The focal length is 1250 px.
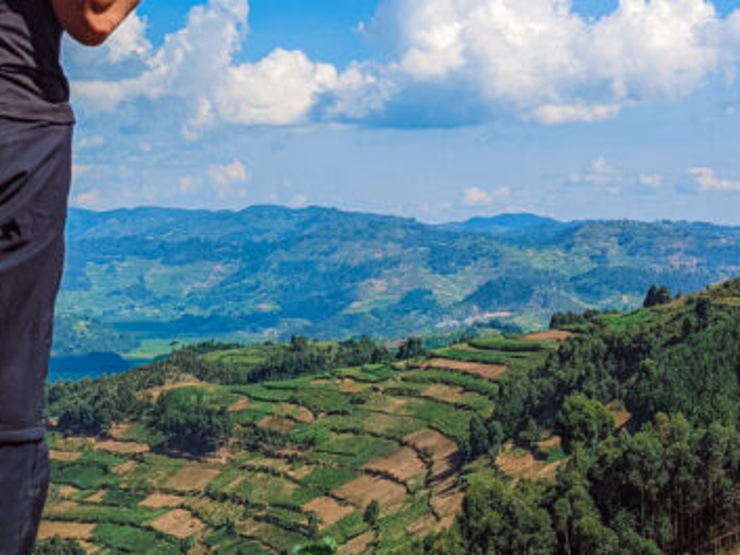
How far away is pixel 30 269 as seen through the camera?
157 inches

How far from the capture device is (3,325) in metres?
3.97

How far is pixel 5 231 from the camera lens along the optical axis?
3.92 m

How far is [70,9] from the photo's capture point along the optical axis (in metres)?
3.97

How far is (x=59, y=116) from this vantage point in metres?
4.11

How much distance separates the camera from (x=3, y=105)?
3915 millimetres

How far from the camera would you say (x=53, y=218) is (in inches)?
161
